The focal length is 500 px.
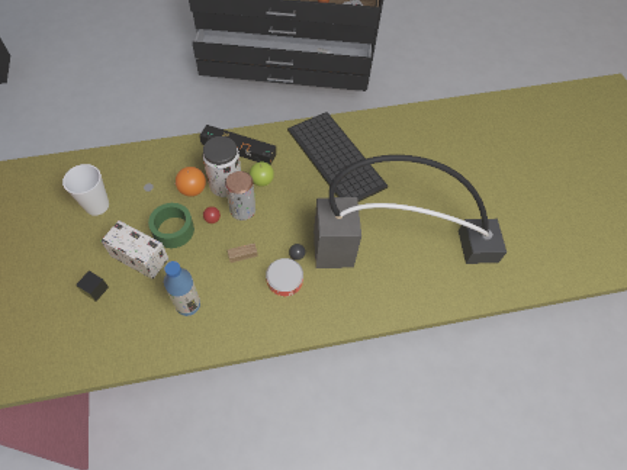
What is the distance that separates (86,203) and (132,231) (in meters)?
0.16

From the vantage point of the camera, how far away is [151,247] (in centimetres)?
111.0

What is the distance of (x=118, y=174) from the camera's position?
1.30 meters

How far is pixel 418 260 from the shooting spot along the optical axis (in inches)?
47.79

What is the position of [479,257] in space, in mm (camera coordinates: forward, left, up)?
(1188, -384, -51)

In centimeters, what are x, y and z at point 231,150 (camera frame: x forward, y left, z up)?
(117.5, 19.4, 20.1)

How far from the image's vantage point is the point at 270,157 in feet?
4.31

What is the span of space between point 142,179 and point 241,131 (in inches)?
11.92

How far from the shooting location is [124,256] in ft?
3.66

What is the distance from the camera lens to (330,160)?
4.389 ft

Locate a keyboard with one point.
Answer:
(335, 155)

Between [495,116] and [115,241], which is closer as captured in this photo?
[115,241]

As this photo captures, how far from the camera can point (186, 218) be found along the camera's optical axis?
118.7 centimetres

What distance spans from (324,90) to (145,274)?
6.110 feet

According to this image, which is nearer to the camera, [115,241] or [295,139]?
[115,241]

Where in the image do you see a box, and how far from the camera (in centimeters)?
(244,144), 132.7 centimeters

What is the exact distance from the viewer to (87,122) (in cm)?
254.3

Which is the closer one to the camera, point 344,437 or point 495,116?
point 495,116

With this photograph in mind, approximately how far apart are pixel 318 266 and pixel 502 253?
42.2 cm
